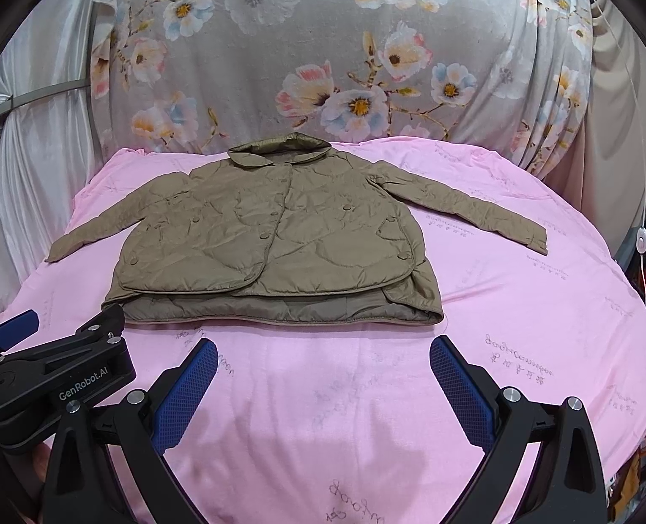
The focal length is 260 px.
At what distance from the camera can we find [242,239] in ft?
1.172

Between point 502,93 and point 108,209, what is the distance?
1253 millimetres

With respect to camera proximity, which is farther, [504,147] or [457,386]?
[504,147]

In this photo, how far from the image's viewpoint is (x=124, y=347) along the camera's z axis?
0.275ft

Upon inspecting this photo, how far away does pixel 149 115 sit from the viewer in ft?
2.122

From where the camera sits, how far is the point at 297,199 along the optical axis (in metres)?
0.475

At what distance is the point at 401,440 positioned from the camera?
17.5cm

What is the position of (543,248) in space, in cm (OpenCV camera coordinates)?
(44.1, -3.1, 38.4)

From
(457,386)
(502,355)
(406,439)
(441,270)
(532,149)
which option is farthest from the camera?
(532,149)

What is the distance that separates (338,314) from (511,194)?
68.1 cm

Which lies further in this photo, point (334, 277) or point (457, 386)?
point (334, 277)

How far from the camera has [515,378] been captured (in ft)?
0.672

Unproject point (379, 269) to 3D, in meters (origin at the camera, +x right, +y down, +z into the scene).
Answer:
(0.067, 0.009, 0.307)

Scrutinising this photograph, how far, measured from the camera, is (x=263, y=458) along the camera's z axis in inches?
6.47

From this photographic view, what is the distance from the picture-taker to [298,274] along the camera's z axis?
0.960ft

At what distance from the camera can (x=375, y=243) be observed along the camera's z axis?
348 millimetres

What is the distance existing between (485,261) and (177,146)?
3.168 ft

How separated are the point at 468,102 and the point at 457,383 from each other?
3.061ft

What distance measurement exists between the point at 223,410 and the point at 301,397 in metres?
0.074

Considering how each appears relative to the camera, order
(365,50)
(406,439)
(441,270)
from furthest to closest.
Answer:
(365,50) > (441,270) > (406,439)

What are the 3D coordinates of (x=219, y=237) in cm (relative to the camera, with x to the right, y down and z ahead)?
(-15.8, -3.8, 37.7)

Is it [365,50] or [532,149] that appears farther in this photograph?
[532,149]

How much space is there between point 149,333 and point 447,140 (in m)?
0.987
